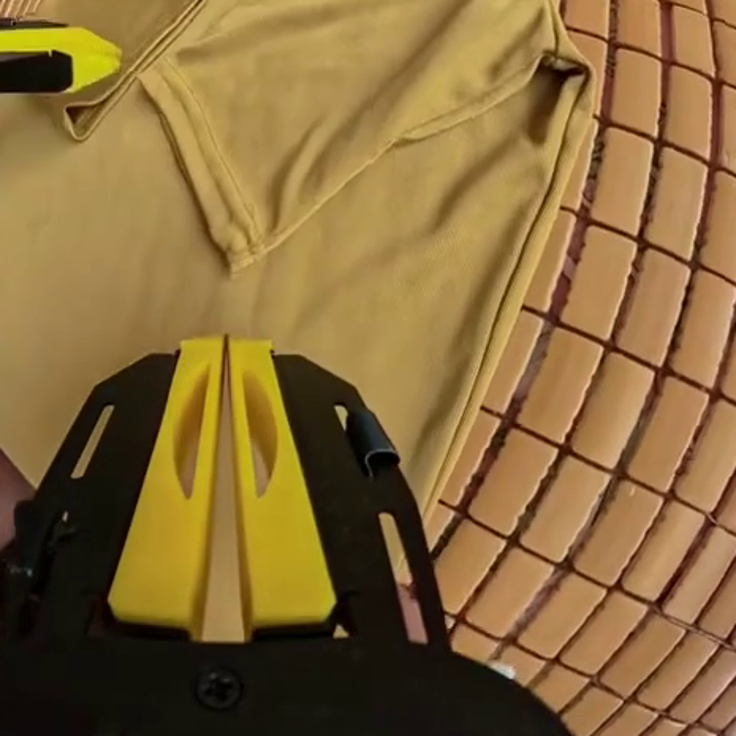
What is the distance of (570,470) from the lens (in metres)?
0.141

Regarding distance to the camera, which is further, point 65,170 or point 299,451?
point 65,170

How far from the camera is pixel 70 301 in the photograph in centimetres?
20.1

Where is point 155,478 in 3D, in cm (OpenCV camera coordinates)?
(-3.7, 2.1, 7.2)

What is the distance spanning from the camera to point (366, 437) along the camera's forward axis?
90 millimetres

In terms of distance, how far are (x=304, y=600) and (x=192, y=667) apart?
0.067ft

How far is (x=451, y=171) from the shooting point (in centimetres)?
14.3

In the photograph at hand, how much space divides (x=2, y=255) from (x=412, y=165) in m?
0.270

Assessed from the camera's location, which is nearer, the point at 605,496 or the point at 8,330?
the point at 605,496

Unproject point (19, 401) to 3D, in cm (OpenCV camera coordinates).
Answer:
(-21.6, 2.5, 22.0)

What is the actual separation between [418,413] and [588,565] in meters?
0.079

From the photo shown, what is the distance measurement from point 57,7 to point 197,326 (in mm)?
303

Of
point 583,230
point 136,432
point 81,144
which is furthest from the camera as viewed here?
point 81,144

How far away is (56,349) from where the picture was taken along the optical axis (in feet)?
0.675

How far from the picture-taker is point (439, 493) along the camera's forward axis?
0.494 feet

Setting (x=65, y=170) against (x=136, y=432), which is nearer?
(x=136, y=432)

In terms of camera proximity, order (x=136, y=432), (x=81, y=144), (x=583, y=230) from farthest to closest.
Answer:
(x=81, y=144)
(x=583, y=230)
(x=136, y=432)

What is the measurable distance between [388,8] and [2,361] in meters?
0.303

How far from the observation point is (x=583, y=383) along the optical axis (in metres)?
0.139

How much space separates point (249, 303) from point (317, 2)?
0.138 meters

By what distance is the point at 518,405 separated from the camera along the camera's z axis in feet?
0.476

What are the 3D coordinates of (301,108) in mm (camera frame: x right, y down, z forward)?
(-21, -102, 157)

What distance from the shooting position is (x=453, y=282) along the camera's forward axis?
5.67 inches
